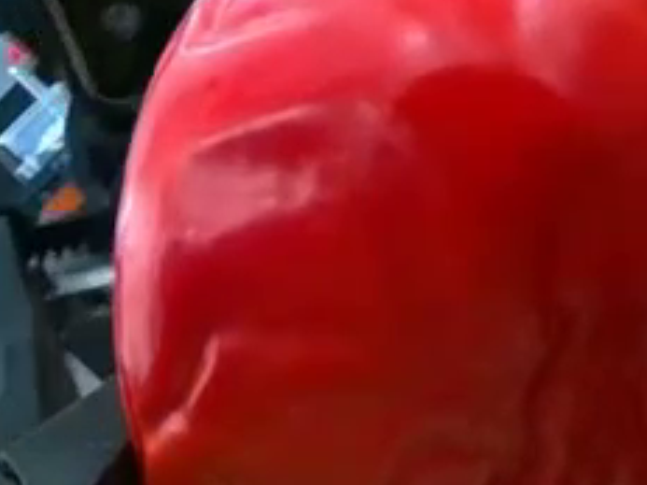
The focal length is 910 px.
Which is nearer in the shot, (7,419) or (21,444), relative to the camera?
(21,444)

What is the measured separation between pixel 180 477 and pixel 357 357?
0.019 metres

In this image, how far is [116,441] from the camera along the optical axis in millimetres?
78

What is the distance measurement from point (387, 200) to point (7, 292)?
13.0cm

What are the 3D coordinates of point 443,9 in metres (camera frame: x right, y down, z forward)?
(0.009, -0.017, 0.067)

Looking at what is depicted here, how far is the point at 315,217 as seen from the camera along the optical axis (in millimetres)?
68

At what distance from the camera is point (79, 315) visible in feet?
0.652

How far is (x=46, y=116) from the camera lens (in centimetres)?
270.9

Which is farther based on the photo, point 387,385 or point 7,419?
point 7,419

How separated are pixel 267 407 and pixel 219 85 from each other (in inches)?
1.02

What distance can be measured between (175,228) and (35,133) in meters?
2.802

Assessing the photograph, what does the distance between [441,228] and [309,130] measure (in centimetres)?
1.2

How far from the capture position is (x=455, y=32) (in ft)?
0.219

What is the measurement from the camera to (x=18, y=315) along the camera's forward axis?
0.175 meters

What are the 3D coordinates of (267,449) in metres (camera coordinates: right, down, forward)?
(-0.005, 0.017, 0.073)

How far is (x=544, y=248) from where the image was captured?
68 millimetres

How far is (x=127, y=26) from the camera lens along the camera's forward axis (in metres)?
0.185

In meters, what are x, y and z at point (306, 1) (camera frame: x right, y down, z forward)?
(-0.001, -0.019, 0.071)

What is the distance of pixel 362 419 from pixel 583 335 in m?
0.018

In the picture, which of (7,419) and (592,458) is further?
(7,419)

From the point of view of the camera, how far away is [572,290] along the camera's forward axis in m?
0.069
